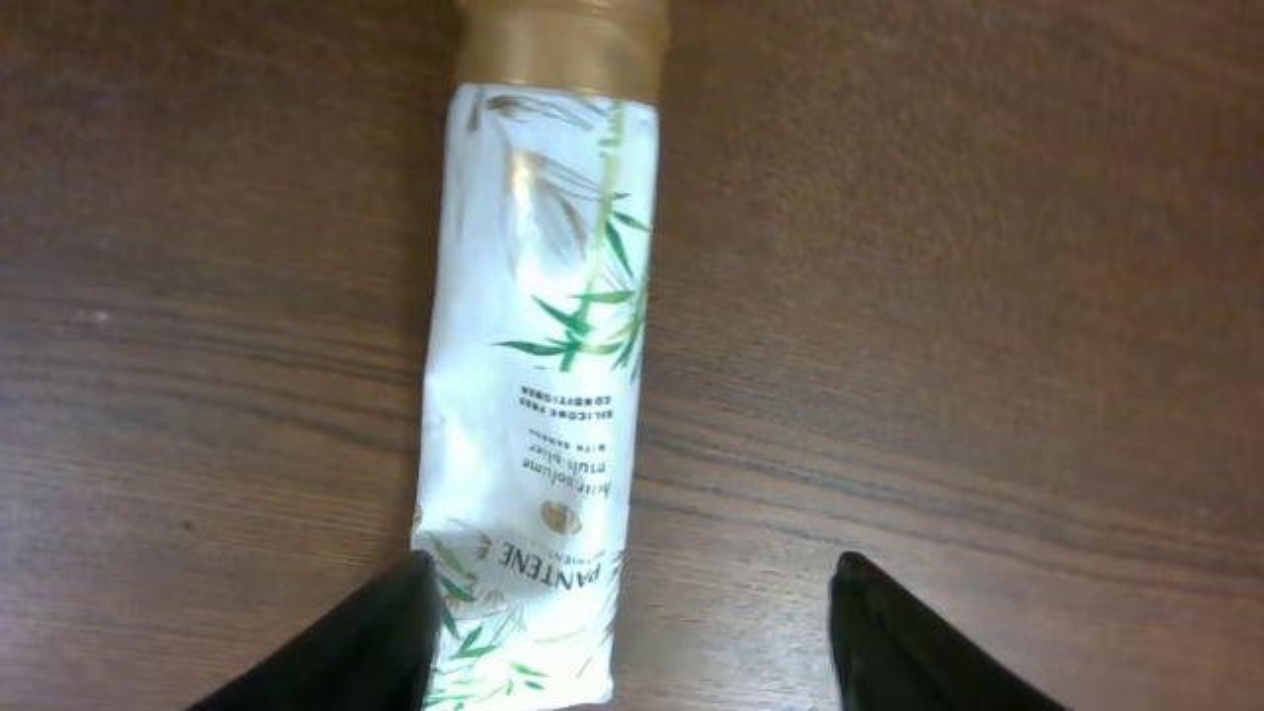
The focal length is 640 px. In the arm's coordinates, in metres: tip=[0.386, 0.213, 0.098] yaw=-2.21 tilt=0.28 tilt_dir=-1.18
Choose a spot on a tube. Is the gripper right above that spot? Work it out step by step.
Tube: at (542, 287)
Going straight down, the gripper lands at: (589, 451)
Offset right in the image ≈ -0.011 m
Offset up in the image ≈ 0.039 m
Image right, in the arm's axes = (cos(yaw), sin(yaw)) = (cos(-2.21), sin(-2.21)) = (-0.597, -0.803)
Image up, in the arm's axes = (-sin(yaw), cos(yaw)) = (0.803, -0.597)
Move = offset right × image right + offset up × image up = -0.011 × (-0.597, -0.803) + 0.039 × (0.803, -0.597) = (0.038, -0.014) m
Goal = tip + move = (0.386, 0.213) + (0.038, -0.014) = (0.424, 0.199) m
Distance to move = √(0.038² + (-0.014)²) = 0.040 m
Lined up (within 0.02 m)? 0.040 ≥ 0.02, so no
